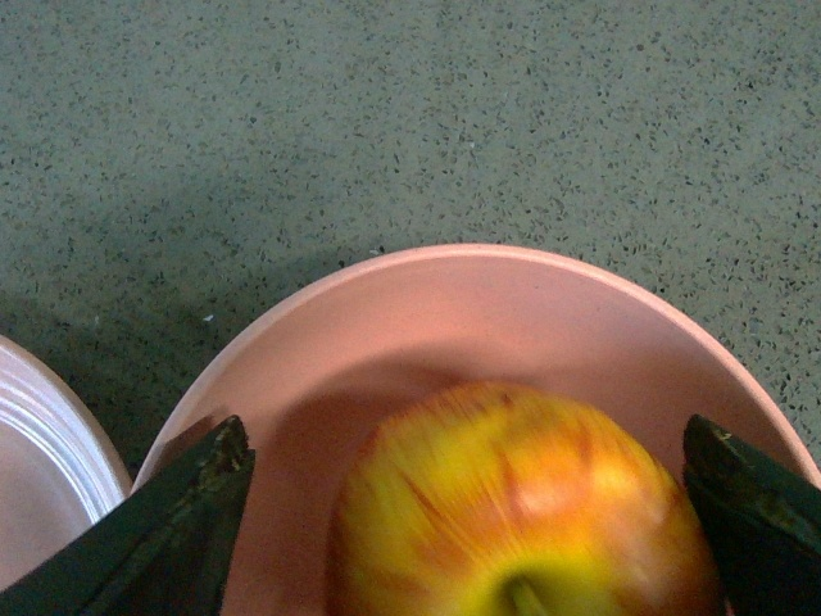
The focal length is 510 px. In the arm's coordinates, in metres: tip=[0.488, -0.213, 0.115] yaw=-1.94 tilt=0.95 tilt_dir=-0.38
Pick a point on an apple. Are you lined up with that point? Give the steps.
Apple: at (497, 499)
Spot straight below the gripper: (455, 423)
Gap right in the image: about 0.004 m
Gap up in the image: about -0.016 m
Image right, in the arm's axes = (cos(yaw), sin(yaw)) = (cos(-1.94), sin(-1.94)) = (-0.361, -0.933)
Image up, in the arm's axes = (-sin(yaw), cos(yaw)) = (0.933, -0.361)
Move = gap right * image right + gap up * image up = 0.004 * (-0.361, -0.933) + (-0.016) * (0.933, -0.361) = (-0.016, 0.002) m
Target = tip + move = (0.488, -0.213) + (-0.016, 0.002) = (0.472, -0.211) m
Length of the move = sqrt((-0.016)^2 + 0.002^2) = 0.016 m
Lined up (within 0.02 m)? 0.016 < 0.02, so yes
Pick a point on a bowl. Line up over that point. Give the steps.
Bowl: at (403, 326)
Spot straight below the gripper: (455, 423)
Gap right in the image: about -0.011 m
Gap up in the image: about 0.025 m
Image right, in the arm's axes = (cos(yaw), sin(yaw)) = (cos(-1.94), sin(-1.94)) = (-0.361, -0.933)
Image up, in the arm's axes = (-sin(yaw), cos(yaw)) = (0.933, -0.361)
Move = gap right * image right + gap up * image up = -0.011 * (-0.361, -0.933) + 0.025 * (0.933, -0.361) = (0.027, 0.001) m
Target = tip + move = (0.488, -0.213) + (0.027, 0.001) = (0.515, -0.212) m
Length of the move = sqrt(0.027^2 + 0.001^2) = 0.027 m
Lined up already (within 0.02 m)? 0.027 >= 0.02, so no
